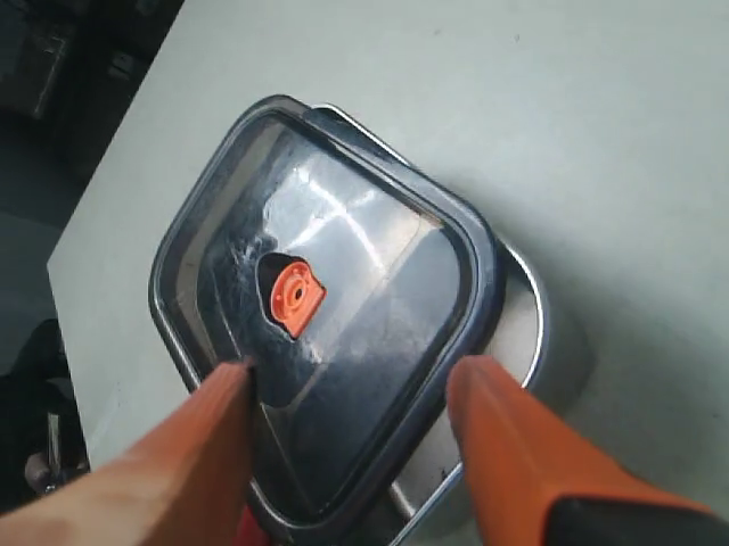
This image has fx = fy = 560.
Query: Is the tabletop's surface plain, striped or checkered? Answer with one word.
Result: Plain
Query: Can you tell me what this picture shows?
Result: A gripper with orange fingers is at a rectangular metal container on a pale table, with a dark-rimmed see-through lid that has an orange piece near its middle sitting askew on top.
Query: Next, the distance between the spot at (484, 338) and the lid at (366, 261). [cm] Leave out the unit.
Result: 6.6
